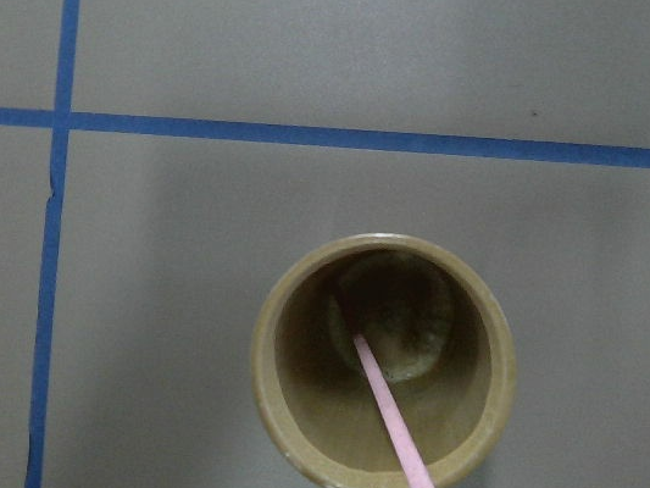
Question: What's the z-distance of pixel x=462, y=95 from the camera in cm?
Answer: 29.4

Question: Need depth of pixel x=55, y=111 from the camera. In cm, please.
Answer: 32.6

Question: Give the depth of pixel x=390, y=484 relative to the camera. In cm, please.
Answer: 17.6

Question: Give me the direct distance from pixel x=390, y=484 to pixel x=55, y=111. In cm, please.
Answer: 27.4

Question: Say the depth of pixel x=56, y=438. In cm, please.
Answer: 33.0

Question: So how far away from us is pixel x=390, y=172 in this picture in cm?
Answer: 30.0

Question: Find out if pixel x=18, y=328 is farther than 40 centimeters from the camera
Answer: no

